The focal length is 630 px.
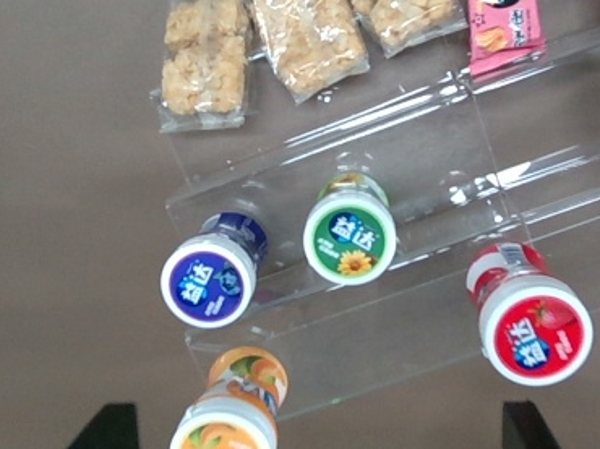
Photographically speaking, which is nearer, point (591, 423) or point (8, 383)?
point (591, 423)

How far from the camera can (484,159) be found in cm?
51.3

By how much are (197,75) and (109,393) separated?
31.7cm

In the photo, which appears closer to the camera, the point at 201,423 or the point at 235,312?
the point at 201,423

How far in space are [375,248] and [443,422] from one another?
0.934 ft

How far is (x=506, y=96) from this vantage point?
499 millimetres

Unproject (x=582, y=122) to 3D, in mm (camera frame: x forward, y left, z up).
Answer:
(497, -236, 85)

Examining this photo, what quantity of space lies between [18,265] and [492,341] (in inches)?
17.47

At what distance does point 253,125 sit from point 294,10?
0.104 meters

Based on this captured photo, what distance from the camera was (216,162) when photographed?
1.773 feet

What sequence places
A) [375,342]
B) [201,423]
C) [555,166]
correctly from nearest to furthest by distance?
[201,423] → [555,166] → [375,342]

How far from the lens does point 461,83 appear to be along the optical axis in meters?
0.493

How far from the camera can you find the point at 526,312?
30.4cm

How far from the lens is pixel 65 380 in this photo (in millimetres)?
611

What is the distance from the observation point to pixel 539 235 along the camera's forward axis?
1.723 feet

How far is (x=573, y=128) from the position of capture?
1.637 feet

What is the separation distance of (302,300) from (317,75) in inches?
8.09

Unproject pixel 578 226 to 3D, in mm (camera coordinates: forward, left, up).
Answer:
(519, -241, -2)

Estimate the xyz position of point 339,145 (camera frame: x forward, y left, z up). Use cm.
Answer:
(52.4, -3.4, 6.7)

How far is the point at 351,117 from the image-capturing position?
1.693ft

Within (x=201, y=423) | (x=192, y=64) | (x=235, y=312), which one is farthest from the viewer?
(x=192, y=64)

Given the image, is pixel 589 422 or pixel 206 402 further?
pixel 589 422

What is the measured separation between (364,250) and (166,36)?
243 millimetres
